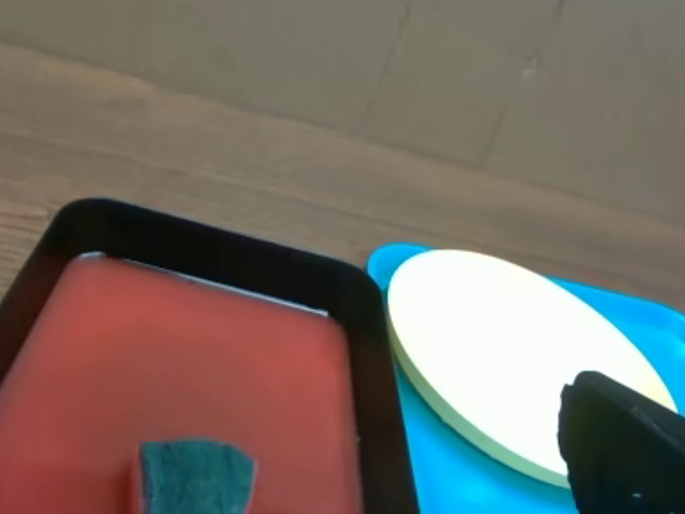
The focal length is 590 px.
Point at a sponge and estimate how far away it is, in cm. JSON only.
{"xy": [192, 475], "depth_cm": 22.4}
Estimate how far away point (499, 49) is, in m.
0.586
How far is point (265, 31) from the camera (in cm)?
56.9
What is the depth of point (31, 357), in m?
0.273
